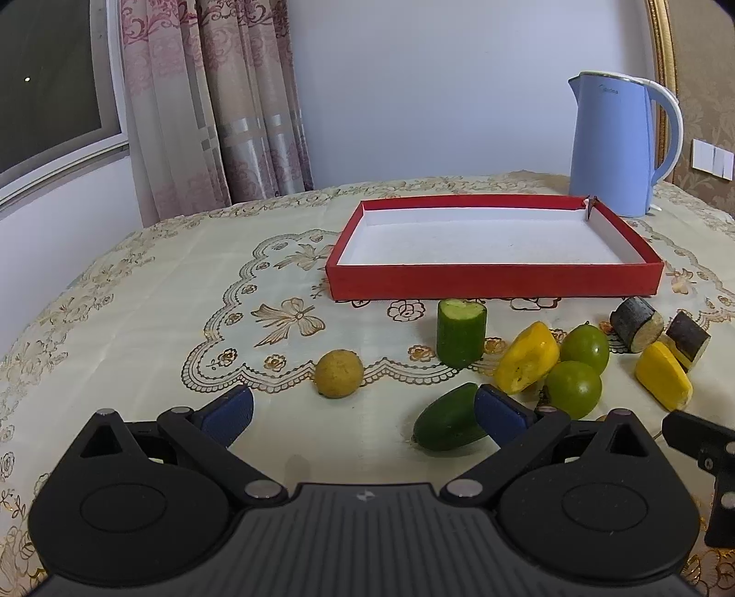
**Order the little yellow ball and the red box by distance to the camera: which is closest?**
little yellow ball

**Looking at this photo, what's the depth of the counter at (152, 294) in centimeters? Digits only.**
36.8

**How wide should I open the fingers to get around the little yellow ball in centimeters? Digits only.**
3.2

